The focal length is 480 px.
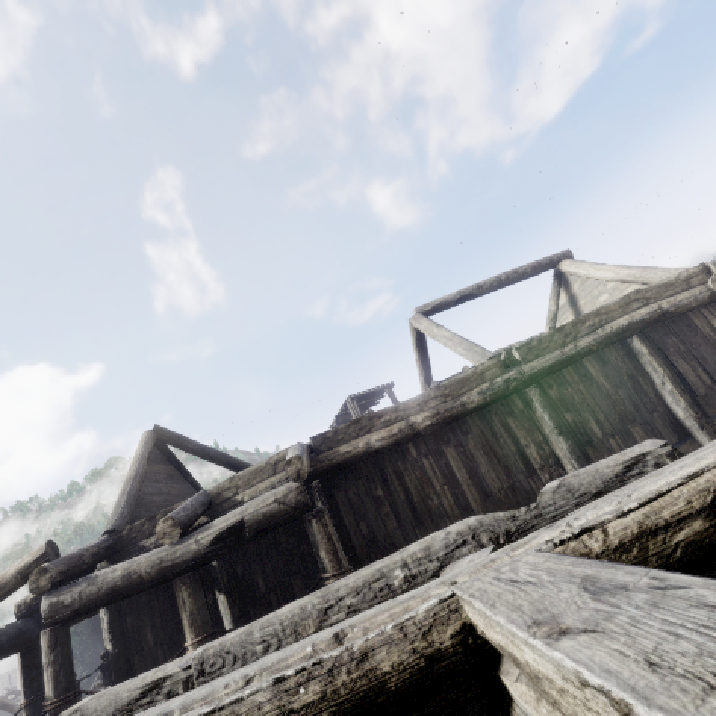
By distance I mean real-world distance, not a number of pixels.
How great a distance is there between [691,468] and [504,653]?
4.13ft

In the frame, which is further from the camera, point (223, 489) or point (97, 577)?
point (223, 489)

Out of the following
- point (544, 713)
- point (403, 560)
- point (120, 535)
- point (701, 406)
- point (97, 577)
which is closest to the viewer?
point (544, 713)

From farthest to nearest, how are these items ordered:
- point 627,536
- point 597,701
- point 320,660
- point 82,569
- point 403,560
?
point 82,569
point 403,560
point 627,536
point 320,660
point 597,701

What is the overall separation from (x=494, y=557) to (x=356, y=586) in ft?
7.10

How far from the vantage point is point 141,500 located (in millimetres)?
12139

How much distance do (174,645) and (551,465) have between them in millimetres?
8104

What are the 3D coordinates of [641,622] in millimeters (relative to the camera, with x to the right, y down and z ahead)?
(602, 574, 1055)

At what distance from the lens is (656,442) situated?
443cm

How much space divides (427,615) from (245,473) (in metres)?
8.38

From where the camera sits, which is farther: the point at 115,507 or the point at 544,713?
the point at 115,507

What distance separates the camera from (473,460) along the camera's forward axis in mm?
9757

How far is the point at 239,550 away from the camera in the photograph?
9.21 metres

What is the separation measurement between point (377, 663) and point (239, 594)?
8.28 m

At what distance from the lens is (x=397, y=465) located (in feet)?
32.0

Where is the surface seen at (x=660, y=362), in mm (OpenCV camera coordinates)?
(5947, 160, 10187)

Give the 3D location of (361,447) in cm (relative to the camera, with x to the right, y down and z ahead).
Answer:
(2, 186, 975)

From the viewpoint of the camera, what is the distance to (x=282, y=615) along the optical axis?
3.82 m

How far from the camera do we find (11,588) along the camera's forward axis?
23.9ft

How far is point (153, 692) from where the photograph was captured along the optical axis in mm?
3541

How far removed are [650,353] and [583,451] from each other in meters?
2.44

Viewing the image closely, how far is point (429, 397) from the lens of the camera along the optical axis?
1019cm

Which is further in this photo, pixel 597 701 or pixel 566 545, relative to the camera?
pixel 566 545
